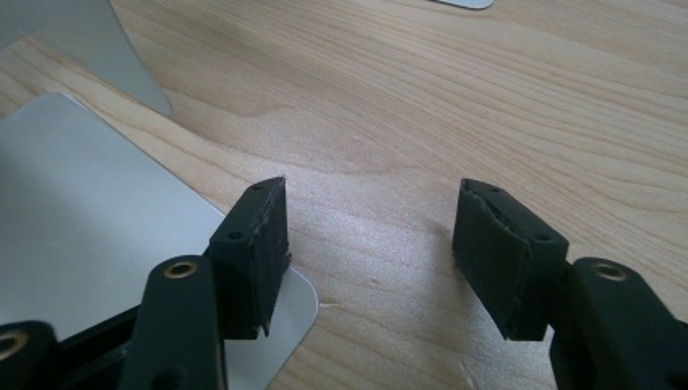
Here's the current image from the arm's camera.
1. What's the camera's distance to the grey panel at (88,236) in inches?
4.3 in.
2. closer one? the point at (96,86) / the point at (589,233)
The point at (589,233).
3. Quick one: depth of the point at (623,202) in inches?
4.6 in.
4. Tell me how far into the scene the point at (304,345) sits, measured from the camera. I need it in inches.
3.7 in.
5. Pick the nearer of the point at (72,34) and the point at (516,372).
The point at (516,372).
